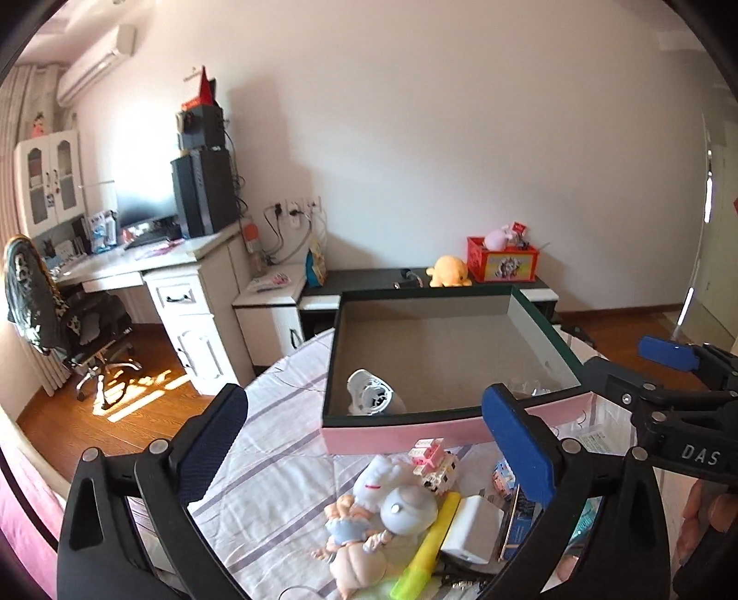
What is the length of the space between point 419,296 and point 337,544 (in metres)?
0.35

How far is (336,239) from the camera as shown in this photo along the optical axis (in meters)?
1.40

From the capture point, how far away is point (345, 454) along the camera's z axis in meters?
0.25

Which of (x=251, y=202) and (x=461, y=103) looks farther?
(x=251, y=202)

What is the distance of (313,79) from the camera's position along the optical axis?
1.02m

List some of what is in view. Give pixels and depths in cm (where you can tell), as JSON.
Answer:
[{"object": "white fan-like gadget", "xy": [371, 392], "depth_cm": 26.0}, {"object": "pink-sided open box", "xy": [406, 432], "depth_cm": 22.8}, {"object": "baby doll", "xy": [365, 530], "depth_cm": 16.4}, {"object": "office chair", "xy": [69, 323]}, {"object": "white charger", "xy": [474, 529], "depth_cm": 14.7}, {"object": "yellow highlighter", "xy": [426, 549]}]

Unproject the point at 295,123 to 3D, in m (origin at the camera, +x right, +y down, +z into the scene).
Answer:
(-0.319, -0.853, 1.128)

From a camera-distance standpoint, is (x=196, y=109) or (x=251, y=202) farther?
(x=251, y=202)

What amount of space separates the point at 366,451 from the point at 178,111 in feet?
5.80

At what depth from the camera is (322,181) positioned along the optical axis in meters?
1.26

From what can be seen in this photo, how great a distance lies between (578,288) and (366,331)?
69.78 inches

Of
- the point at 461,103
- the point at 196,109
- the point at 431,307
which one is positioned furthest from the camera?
the point at 461,103

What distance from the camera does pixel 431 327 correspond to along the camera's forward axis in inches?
16.55

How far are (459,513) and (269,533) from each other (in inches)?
6.15

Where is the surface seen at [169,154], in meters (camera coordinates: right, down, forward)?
(-0.970, -0.749, 1.034)

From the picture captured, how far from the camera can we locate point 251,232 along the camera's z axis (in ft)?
4.16

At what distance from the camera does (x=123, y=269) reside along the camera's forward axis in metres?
0.90

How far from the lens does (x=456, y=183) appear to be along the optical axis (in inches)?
49.08
